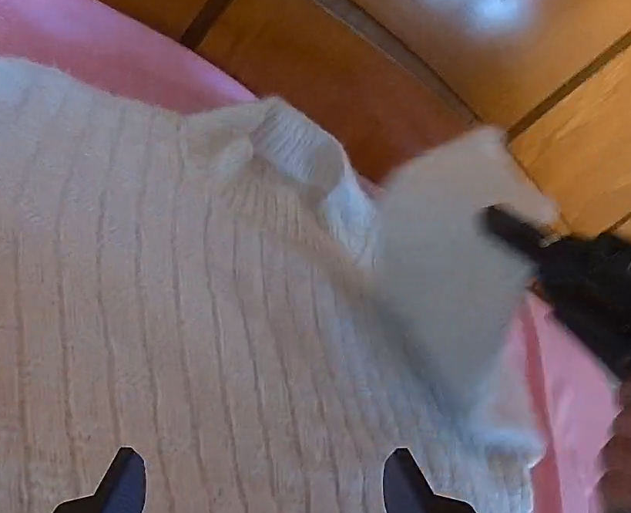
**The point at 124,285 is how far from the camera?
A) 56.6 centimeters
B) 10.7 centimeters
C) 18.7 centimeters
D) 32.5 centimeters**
C) 18.7 centimeters

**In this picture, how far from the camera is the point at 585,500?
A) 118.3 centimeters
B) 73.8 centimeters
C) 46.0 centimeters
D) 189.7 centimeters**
C) 46.0 centimeters

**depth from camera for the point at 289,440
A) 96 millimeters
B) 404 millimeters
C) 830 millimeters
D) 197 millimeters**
D) 197 millimeters

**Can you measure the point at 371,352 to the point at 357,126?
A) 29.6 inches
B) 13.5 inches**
B) 13.5 inches

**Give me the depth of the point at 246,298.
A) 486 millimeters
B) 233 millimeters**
B) 233 millimeters

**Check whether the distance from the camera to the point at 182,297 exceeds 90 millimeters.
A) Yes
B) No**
A) Yes

